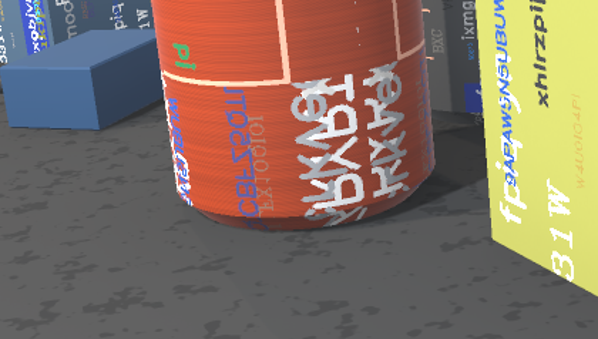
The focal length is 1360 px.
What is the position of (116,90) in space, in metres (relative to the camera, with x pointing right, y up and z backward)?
(-0.069, 0.030, -0.509)

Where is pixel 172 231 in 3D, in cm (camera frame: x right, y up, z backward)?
(-3.6, -1.8, -38.7)

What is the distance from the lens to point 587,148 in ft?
0.993

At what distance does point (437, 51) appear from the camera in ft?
1.474

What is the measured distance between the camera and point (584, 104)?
11.81 inches

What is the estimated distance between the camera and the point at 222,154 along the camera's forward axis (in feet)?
1.218

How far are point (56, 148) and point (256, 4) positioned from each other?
0.155 m

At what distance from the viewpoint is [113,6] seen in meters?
0.612

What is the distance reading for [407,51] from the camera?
0.374 m

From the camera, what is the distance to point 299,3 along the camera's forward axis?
1.157 ft

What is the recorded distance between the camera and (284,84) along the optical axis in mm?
359

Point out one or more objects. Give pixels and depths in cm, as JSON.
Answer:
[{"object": "block", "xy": [84, 81], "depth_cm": 49.6}]
